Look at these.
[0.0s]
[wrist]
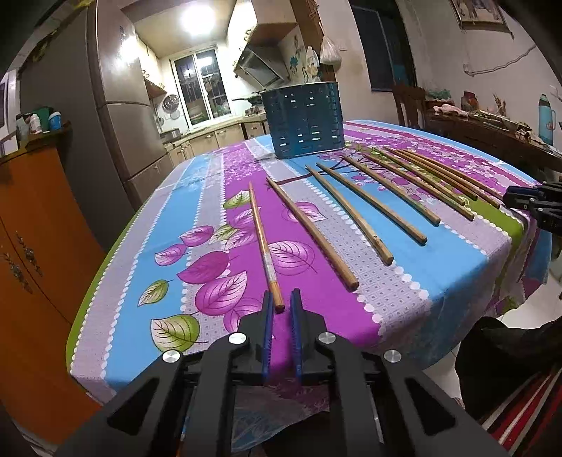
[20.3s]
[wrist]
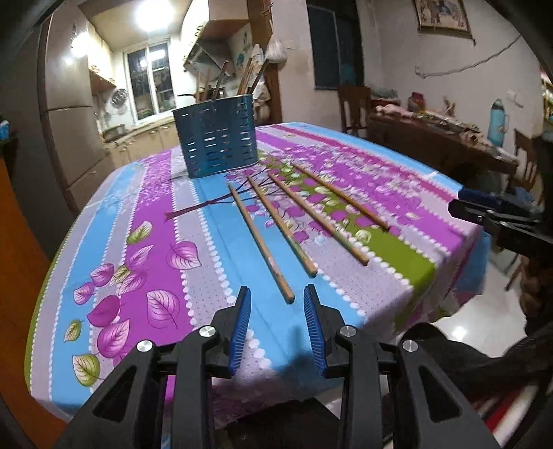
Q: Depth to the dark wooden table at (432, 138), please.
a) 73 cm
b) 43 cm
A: a
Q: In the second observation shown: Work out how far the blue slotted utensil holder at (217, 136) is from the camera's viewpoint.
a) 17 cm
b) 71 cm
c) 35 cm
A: c
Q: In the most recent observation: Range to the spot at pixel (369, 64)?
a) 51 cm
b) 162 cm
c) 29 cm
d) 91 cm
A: b
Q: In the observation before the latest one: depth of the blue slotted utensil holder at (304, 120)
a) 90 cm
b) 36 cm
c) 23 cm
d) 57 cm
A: b
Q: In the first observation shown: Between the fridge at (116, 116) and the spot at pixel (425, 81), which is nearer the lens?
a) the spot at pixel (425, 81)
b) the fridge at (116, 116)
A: b
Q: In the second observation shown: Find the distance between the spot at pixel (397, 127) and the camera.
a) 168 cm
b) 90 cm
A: b
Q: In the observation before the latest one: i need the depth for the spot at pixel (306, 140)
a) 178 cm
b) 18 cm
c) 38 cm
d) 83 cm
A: c
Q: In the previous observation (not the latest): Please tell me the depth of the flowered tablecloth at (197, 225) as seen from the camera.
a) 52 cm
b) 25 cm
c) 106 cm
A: b
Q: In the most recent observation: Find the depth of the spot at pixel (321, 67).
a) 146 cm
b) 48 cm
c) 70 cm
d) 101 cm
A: a
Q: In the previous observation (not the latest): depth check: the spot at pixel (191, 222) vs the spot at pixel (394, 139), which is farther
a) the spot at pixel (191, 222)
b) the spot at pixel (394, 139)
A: b
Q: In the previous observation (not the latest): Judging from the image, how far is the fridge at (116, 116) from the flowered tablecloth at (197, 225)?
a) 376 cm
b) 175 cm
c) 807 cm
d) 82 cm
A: d
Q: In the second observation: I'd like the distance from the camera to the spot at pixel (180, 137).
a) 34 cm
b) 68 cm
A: a
